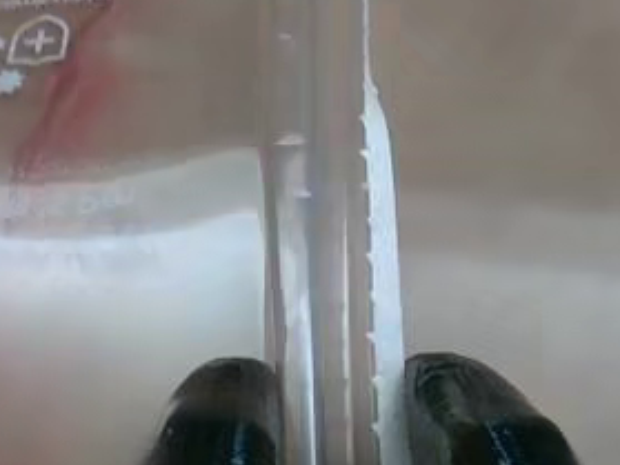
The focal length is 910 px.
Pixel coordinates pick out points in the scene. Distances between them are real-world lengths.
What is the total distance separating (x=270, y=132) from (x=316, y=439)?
0.050 m

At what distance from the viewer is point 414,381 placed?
101 millimetres

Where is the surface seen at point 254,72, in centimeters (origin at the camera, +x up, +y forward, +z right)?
(2.5, 14.6, -0.9)

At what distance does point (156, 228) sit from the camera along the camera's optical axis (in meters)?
0.128

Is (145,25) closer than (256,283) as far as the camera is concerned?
No

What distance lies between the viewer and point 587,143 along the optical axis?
0.138 m

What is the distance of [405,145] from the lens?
13.7 cm

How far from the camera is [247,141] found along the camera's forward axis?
13.7 cm

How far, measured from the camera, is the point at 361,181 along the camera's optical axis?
0.435ft

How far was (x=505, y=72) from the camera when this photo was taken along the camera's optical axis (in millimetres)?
147

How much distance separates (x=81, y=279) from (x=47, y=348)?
0.44 inches

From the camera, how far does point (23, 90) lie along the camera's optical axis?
0.480 feet

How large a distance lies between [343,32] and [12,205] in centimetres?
6.0

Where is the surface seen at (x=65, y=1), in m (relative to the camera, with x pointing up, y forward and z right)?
(0.040, 0.158, -0.043)

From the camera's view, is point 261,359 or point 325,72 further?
point 325,72

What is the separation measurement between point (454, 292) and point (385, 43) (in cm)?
4.9

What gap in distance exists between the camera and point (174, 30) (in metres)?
0.152

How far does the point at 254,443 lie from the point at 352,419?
33mm

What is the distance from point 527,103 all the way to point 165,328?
66 mm

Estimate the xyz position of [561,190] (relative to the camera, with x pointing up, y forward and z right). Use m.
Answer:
(0.006, 0.132, 0.036)

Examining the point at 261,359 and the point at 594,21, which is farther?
the point at 594,21
